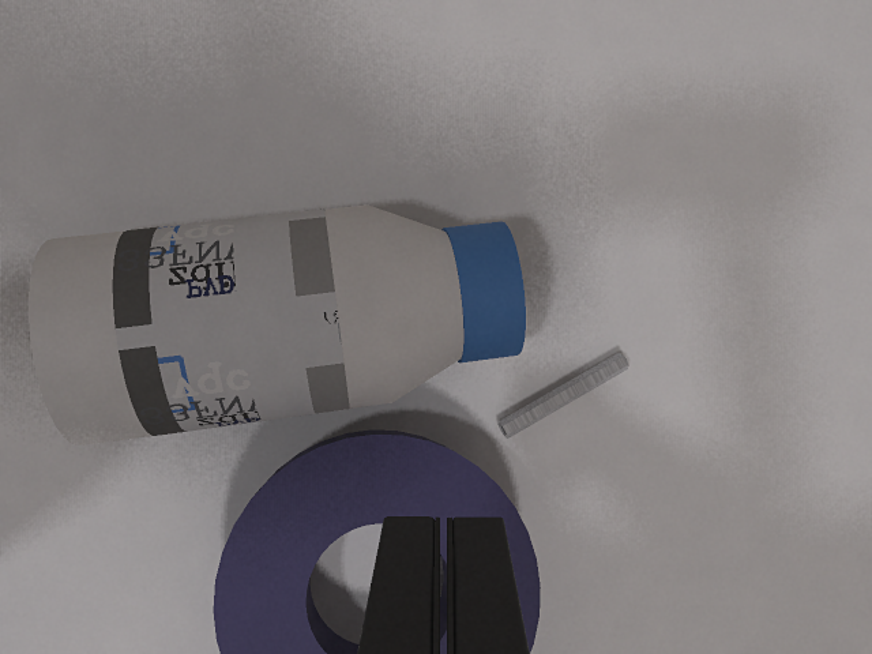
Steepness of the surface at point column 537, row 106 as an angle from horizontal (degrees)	0°
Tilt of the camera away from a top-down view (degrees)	8°
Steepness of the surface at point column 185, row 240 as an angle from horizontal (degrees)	47°
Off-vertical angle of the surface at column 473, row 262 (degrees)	71°
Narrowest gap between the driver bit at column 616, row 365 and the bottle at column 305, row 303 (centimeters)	2 centimeters
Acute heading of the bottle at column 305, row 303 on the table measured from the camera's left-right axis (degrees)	8°
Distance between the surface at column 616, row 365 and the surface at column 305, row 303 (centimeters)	8 centimeters
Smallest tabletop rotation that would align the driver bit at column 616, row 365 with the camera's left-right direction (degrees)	29°
